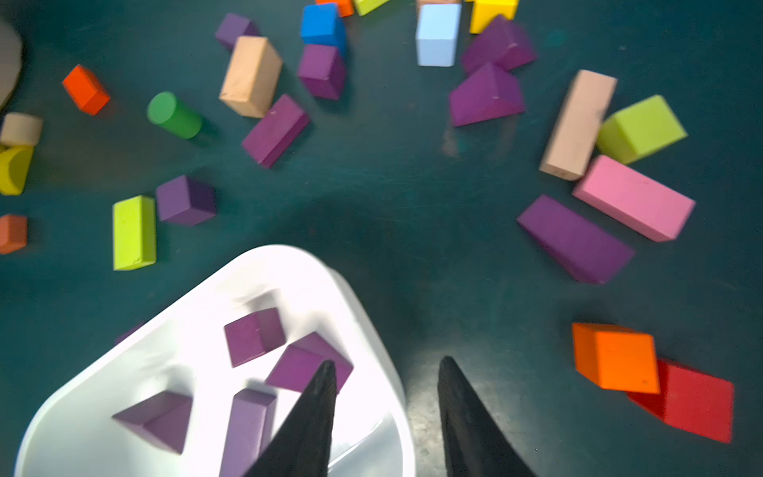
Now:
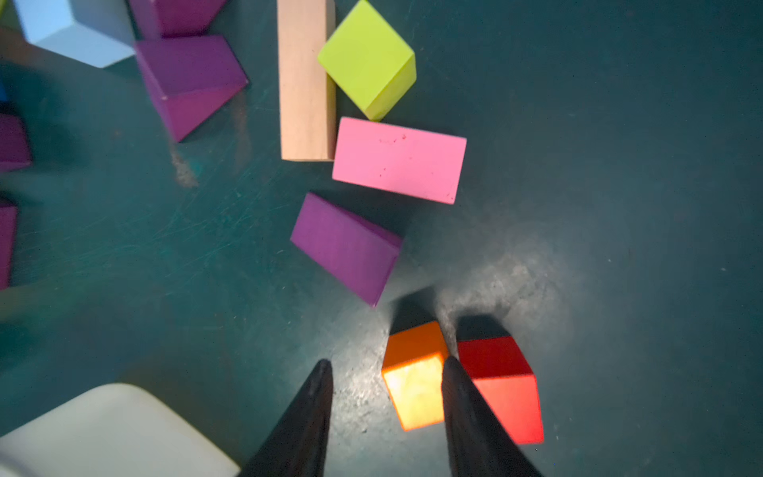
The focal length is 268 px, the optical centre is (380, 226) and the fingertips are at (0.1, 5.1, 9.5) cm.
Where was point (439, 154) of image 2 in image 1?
[669, 204]
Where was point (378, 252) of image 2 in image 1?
[613, 248]
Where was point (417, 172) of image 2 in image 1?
[649, 208]
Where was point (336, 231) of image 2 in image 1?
[570, 226]
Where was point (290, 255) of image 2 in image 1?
[509, 230]
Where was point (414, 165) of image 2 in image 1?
[648, 203]
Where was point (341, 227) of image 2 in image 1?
[576, 225]
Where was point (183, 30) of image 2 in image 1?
[503, 66]
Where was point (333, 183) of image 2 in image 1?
[564, 195]
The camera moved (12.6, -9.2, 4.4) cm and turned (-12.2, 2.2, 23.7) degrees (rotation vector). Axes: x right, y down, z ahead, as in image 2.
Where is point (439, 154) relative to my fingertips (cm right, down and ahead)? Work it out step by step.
Same point in image 1: (669, 204)
Lens distortion: small
Corrected for the turn = (669, 204) rotated by (12.2, -2.2, -23.7) degrees = (626, 28)
Parallax in x = 626 - 439 = 187 px
Pixels from centre = 626 - 380 = 246 px
Depth = (focal length × move right - pixels from centre × move ahead) / parallax = (268 × 12.6 - 246 × 4.4) / 187 = (3376.8 - 1082.4) / 187 = 2294.4 / 187 = 12.3 cm
Right of the camera ≈ 2.7 cm
Down from the camera ≈ -3.1 cm
From the fingertips = (right, down, depth) - fingertips = (2.7, -3.1, 12.3) - (0.1, 5.1, 9.5) = (2.6, -8.2, 2.8) cm
Between the fingers? no
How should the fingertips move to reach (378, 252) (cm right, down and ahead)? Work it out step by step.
Same point in image 1: (613, 248)
Lens distortion: small
Corrected for the turn = (613, 248) rotated by (12.2, -2.2, -23.7) degrees = (583, 97)
Parallax in x = 583 - 378 = 205 px
Pixels from centre = 583 - 380 = 203 px
Depth = (focal length × move right - pixels from centre × move ahead) / parallax = (268 × 12.6 - 203 × 4.4) / 205 = (3376.8 - 893.2) / 205 = 2483.6 / 205 = 12.1 cm
Right of the camera = (x - centre x) × depth / focal length = (378 - 380) × 12.1 / 268 = -0.1 cm
Down from the camera = (y - centre y) × depth / focal length = (252 - 226) × 12.1 / 268 = 1.2 cm
From the fingertips = (right, down, depth) - fingertips = (-0.1, 1.2, 12.1) - (0.1, 5.1, 9.5) = (-0.2, -3.9, 2.6) cm
Between the fingers? no
